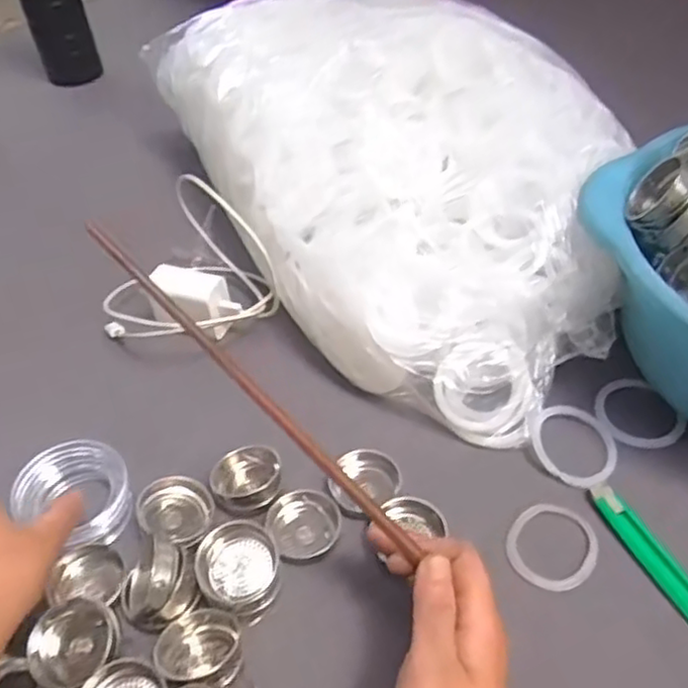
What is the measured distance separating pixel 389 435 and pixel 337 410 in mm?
42

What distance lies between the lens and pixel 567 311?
0.47 meters

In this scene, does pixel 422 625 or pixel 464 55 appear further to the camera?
pixel 464 55

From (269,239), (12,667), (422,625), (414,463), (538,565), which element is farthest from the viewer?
(269,239)

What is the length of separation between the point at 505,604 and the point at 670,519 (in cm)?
11.6

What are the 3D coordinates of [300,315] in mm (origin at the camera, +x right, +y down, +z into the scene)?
(-32, -21, 509)

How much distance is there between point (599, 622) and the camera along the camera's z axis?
1.247 ft

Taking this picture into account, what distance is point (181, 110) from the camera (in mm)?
650

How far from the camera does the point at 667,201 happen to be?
0.42m

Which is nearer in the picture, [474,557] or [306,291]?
[474,557]

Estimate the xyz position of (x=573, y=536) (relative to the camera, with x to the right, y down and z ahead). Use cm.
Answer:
(13.8, 11.6, 41.5)

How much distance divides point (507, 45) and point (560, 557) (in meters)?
0.37

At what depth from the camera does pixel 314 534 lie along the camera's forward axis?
1.382ft

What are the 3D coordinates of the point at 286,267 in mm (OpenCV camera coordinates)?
(-41, -55, 502)

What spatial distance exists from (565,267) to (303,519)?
0.24 m

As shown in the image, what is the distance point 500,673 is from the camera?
0.30 m

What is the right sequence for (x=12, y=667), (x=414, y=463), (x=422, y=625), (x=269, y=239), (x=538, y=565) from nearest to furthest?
1. (x=422, y=625)
2. (x=12, y=667)
3. (x=538, y=565)
4. (x=414, y=463)
5. (x=269, y=239)

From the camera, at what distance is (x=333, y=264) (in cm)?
48.2

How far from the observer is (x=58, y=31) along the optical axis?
84.8cm

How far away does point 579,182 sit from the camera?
476mm

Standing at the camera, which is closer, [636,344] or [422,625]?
[422,625]

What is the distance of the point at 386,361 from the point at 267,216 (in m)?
0.15

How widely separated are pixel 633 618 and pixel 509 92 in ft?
1.19
